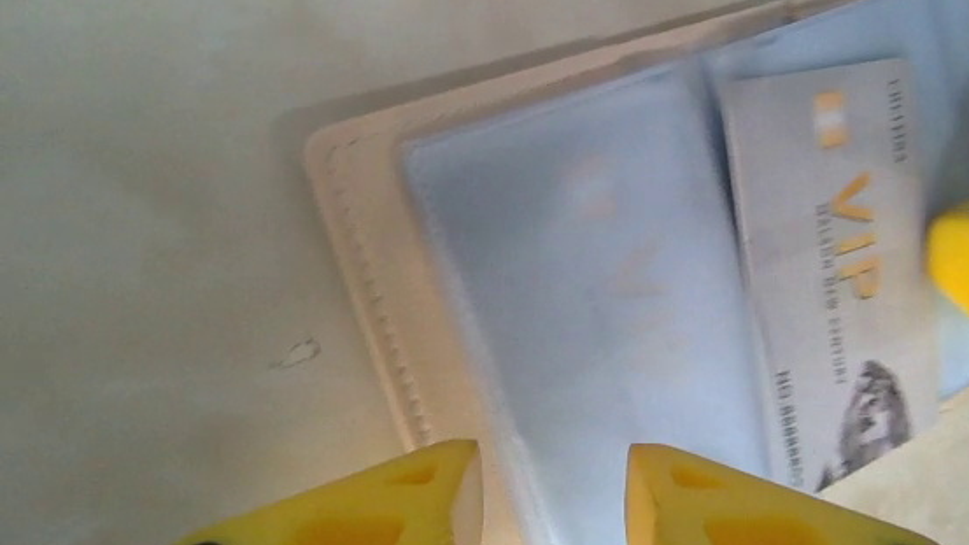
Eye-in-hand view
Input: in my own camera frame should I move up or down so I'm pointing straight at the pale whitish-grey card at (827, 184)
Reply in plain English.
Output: Shift up.
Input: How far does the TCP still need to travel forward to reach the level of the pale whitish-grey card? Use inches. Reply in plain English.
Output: The pale whitish-grey card is 2.4 inches ahead.
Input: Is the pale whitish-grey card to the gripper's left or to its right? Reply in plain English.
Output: Easy: right.
